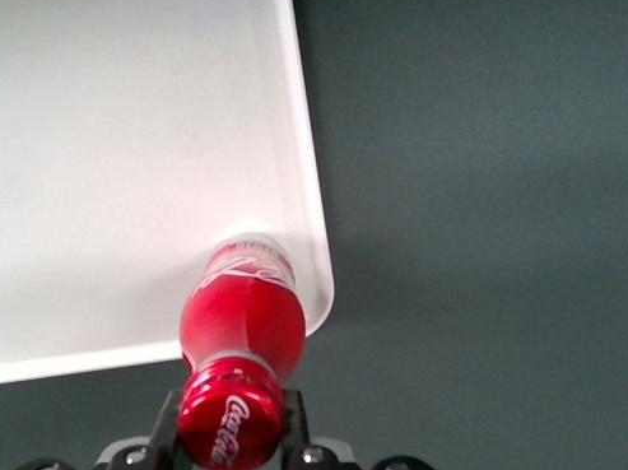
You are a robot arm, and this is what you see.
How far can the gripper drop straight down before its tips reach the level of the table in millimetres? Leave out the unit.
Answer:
157
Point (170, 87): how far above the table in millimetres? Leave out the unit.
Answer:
0
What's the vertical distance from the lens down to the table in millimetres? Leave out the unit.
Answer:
300
